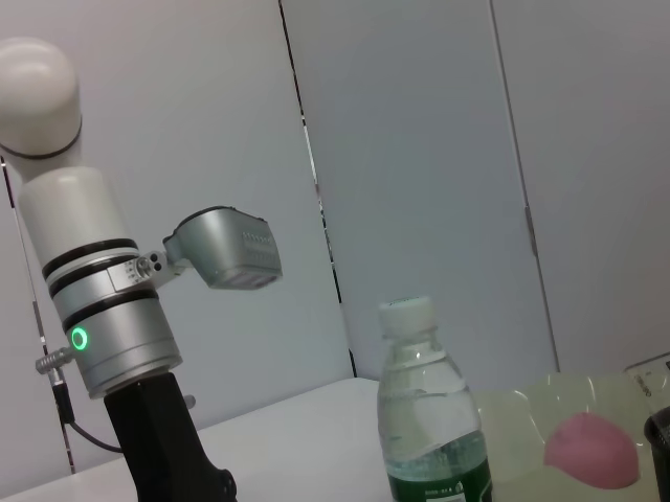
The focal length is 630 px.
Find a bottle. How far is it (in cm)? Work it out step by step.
Position in the image: (433, 447)
Edges: (378, 411), (470, 396)
Size in pixels = sqrt((470 - 378)^2 + (411 - 396)^2) = 93 px
Physical size: about 5.3 cm
Depth = focal length * physical size / size in pixels = 630 * 5.3 / 93 = 35.9 cm
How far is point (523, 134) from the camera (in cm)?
59.1
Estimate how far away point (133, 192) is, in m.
0.828
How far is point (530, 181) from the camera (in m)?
0.595
